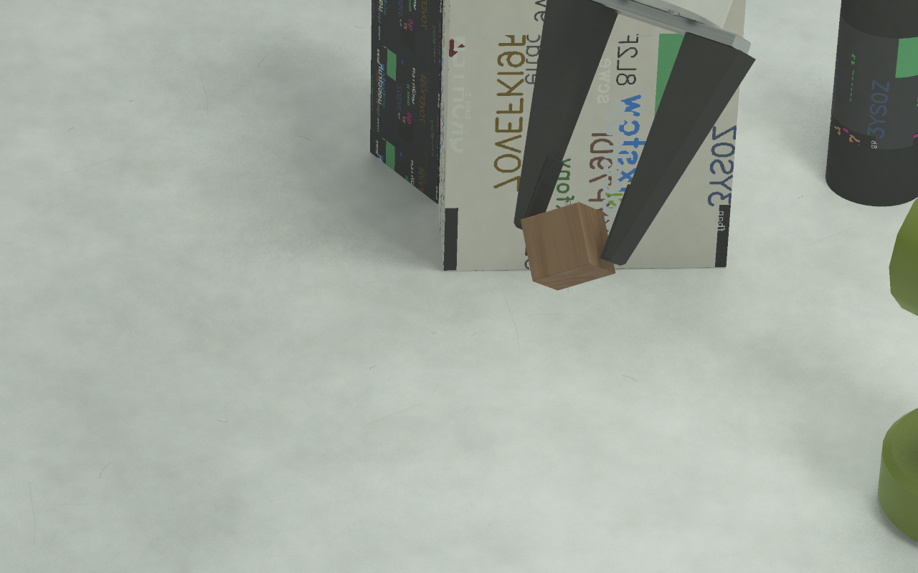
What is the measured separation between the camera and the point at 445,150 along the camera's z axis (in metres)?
2.076

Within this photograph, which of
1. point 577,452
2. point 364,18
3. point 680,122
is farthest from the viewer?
point 364,18

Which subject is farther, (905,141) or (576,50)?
(905,141)

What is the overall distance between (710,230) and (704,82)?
58.3cm

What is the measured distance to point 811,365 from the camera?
2.033 meters

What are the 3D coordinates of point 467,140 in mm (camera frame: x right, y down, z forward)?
(5, -83, 2058)

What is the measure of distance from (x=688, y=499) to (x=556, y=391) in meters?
0.119

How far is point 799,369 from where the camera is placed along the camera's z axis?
2.030 m

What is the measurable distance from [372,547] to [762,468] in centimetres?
22.1

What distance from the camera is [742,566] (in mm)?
1877

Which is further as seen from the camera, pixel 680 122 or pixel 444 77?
pixel 444 77

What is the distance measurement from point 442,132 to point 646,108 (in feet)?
0.414

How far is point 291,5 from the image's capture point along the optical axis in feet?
7.774

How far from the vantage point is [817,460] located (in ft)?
6.422

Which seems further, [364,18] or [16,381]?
[364,18]

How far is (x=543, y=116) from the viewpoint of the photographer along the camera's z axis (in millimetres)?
1552

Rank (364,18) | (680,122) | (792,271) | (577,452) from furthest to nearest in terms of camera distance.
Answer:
(364,18)
(792,271)
(577,452)
(680,122)

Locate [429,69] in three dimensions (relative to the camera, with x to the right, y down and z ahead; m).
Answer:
(-0.017, -0.127, 2.126)

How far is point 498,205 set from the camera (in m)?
2.083

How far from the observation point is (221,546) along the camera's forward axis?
1.882m

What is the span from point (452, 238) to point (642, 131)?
128 millimetres

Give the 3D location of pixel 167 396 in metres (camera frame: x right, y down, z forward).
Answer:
(-0.160, 0.060, 1.994)

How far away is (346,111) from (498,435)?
13.98 inches
